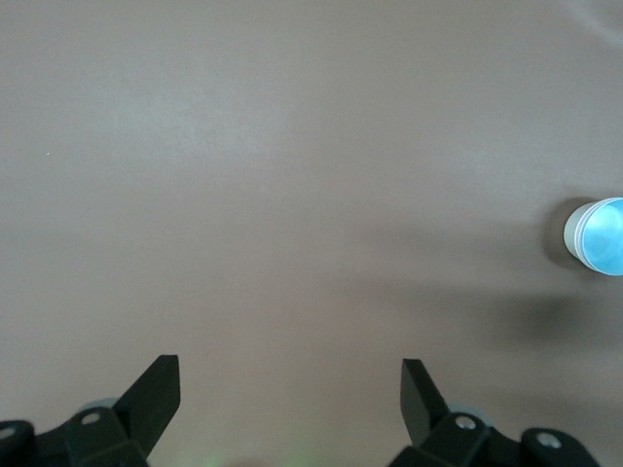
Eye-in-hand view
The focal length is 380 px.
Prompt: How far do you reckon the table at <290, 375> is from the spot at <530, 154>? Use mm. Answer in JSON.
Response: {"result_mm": 544}

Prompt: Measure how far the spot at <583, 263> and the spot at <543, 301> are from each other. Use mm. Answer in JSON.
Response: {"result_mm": 90}

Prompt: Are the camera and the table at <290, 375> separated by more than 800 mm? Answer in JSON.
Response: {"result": false}

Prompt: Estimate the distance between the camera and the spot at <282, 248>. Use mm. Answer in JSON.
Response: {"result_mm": 624}

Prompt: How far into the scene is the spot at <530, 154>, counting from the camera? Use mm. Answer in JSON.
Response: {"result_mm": 604}

